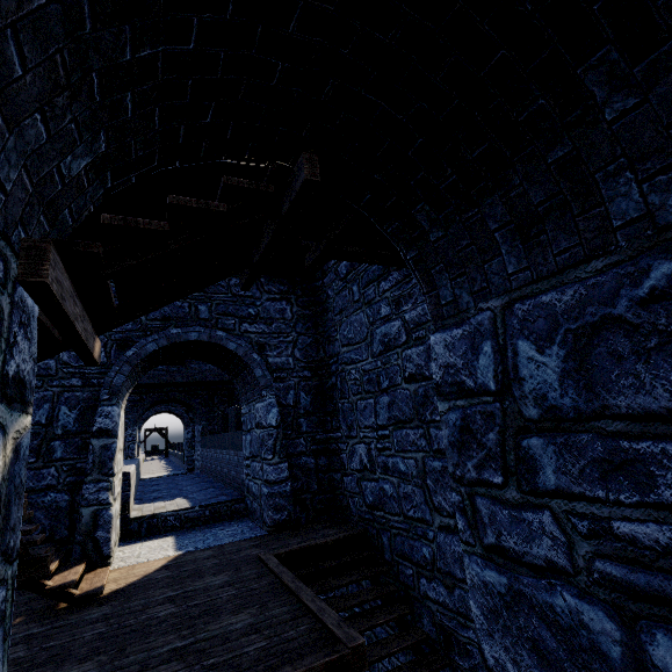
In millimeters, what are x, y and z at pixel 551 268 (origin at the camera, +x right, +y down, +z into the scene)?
(1347, -423, 2308)

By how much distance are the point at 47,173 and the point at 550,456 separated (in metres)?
3.13

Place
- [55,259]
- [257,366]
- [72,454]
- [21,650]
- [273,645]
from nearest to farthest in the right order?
[55,259] < [273,645] < [21,650] < [72,454] < [257,366]

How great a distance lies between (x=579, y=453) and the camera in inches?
84.8

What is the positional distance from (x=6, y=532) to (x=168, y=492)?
12106 millimetres

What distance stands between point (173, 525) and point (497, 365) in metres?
9.01

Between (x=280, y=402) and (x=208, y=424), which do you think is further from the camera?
(x=208, y=424)

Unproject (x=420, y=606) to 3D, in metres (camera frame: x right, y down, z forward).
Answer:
(1.33, 4.22, 5.88)

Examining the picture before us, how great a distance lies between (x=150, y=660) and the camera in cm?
366

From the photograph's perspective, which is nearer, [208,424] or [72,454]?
[72,454]

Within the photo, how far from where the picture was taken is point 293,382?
889cm

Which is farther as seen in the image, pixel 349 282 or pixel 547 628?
pixel 349 282

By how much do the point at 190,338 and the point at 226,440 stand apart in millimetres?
5364

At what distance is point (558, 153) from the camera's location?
210 cm

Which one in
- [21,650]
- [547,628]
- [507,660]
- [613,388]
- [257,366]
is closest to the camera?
[613,388]

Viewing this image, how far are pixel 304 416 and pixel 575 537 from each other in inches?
275

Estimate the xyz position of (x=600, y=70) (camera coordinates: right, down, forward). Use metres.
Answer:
(1.30, -1.31, 1.80)

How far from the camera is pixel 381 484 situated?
6.90m

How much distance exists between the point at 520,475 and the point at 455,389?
30.6 inches

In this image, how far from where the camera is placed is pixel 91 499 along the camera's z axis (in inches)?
256

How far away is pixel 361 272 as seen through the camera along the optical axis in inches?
301

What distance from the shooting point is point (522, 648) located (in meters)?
2.48

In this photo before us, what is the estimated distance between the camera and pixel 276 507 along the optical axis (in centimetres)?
778
